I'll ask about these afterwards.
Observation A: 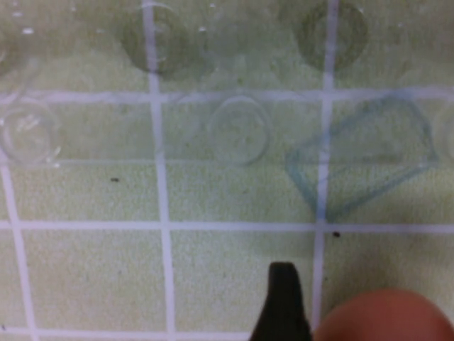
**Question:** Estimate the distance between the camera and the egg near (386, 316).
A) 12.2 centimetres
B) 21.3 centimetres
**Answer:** A) 12.2 centimetres

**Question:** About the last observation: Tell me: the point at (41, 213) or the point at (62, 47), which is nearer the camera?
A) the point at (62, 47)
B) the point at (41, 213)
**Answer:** A) the point at (62, 47)

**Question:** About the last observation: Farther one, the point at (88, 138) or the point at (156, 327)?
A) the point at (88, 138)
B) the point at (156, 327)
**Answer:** B) the point at (156, 327)

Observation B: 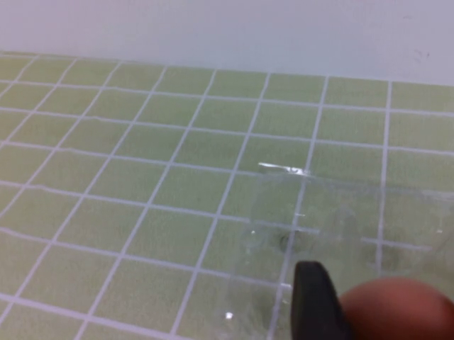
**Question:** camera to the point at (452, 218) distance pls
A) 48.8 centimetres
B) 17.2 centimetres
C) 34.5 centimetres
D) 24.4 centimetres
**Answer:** D) 24.4 centimetres

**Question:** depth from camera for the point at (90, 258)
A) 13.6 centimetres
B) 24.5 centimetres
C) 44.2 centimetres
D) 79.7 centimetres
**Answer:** B) 24.5 centimetres

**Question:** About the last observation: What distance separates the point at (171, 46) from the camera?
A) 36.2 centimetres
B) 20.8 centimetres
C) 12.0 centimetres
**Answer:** A) 36.2 centimetres

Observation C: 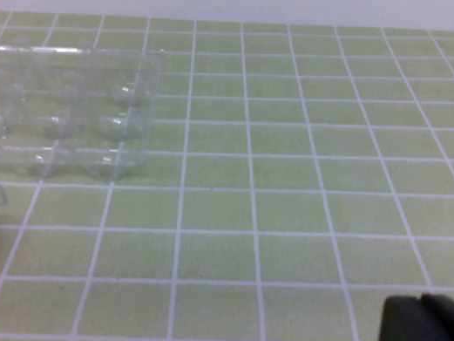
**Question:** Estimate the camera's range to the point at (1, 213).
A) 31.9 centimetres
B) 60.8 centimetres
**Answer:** A) 31.9 centimetres

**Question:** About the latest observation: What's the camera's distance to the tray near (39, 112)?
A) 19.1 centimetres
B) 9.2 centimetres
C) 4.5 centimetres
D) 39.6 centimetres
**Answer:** D) 39.6 centimetres

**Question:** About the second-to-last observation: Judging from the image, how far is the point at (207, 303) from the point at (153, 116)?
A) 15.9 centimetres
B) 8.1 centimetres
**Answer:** A) 15.9 centimetres

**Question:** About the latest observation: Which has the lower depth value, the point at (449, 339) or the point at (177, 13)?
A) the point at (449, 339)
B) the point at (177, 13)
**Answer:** A) the point at (449, 339)

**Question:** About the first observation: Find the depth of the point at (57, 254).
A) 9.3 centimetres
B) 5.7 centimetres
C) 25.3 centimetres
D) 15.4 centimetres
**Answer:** D) 15.4 centimetres

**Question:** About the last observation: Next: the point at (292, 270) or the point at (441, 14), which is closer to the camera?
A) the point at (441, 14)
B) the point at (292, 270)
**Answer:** B) the point at (292, 270)

